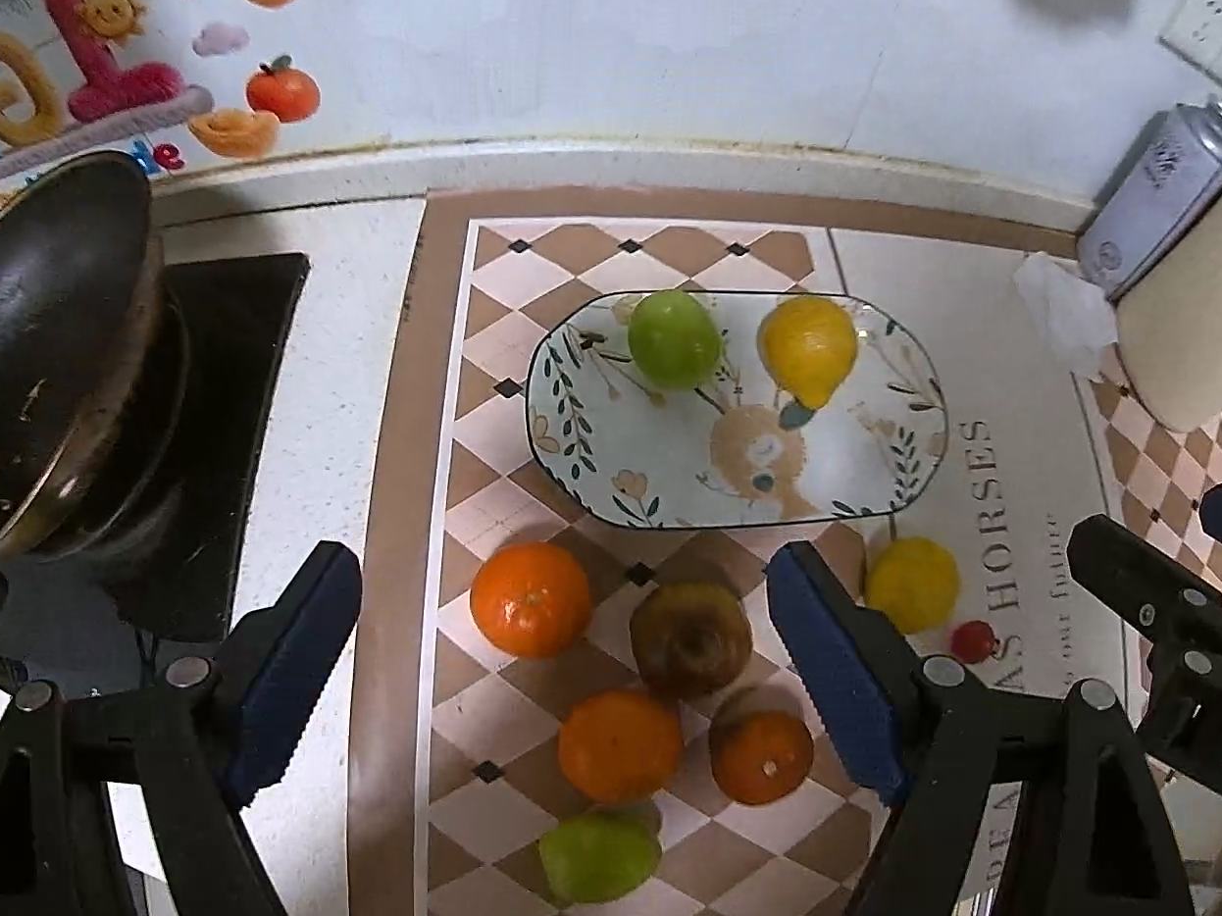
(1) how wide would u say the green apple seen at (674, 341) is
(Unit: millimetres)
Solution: Around 53 mm, I'd say.
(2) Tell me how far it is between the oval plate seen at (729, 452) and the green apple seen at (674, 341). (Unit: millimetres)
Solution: I'd say 79 mm.
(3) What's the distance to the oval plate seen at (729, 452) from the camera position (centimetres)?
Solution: I'd estimate 35.8 cm.
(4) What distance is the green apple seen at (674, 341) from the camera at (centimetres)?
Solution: Close to 34.1 cm.
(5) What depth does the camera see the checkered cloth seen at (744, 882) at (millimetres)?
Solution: The checkered cloth seen at (744, 882) sits about 243 mm away.
